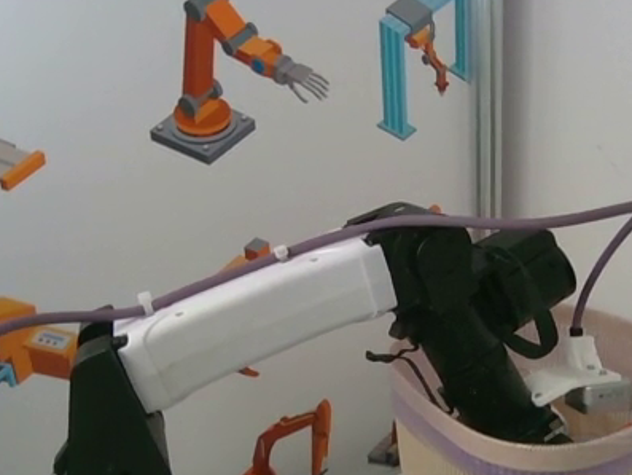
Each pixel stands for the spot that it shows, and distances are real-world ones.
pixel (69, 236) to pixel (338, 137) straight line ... 35.1 cm
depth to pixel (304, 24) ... 78.3 cm
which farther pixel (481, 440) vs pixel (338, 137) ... pixel (338, 137)
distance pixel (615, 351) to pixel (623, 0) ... 42.8 cm
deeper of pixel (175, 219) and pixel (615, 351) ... pixel (175, 219)
